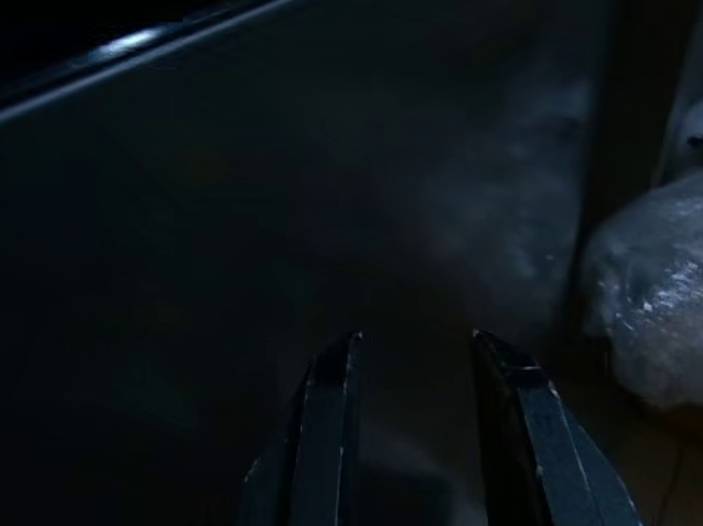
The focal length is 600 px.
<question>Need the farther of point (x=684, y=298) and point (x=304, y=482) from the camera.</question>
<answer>point (x=684, y=298)</answer>
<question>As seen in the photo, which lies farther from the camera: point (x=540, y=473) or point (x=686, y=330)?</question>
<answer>point (x=686, y=330)</answer>
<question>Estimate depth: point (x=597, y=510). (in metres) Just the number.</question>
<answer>0.068</answer>
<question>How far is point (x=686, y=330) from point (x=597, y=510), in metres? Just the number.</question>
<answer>0.581</answer>
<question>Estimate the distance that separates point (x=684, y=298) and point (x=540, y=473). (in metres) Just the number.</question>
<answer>0.566</answer>
